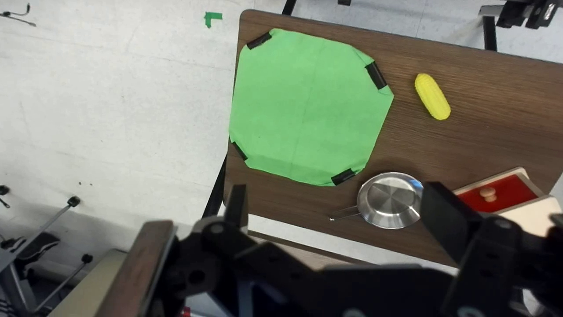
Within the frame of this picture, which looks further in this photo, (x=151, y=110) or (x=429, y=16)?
(x=151, y=110)

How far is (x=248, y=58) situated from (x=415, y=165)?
37.9 centimetres

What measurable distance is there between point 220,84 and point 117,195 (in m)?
0.96

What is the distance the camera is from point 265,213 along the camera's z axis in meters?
0.76

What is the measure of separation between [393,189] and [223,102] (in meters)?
0.98

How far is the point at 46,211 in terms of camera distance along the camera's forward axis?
2.04 m

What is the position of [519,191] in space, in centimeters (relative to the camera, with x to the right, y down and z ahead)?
(40.7, 5.5, 55.7)

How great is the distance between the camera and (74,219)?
79.35 inches

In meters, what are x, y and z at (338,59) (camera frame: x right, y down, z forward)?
(0.097, -0.178, 0.569)

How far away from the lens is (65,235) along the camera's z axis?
2.10m

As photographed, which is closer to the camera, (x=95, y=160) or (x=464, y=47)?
(x=464, y=47)

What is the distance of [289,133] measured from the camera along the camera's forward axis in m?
0.65

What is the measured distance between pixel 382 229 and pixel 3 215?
8.302ft

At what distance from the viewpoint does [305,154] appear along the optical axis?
0.66 metres

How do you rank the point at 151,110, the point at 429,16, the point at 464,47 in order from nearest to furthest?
the point at 464,47
the point at 429,16
the point at 151,110

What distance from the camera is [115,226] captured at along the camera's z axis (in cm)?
196.5

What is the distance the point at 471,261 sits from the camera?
8.9 cm

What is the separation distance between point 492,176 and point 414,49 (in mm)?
279

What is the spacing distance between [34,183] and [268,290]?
2391 millimetres

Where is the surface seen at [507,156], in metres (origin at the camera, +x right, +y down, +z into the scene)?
(0.401, -0.007, 0.578)

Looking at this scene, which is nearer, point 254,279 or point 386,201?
point 254,279

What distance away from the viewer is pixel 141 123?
1579mm

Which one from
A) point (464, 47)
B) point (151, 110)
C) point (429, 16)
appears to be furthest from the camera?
point (151, 110)
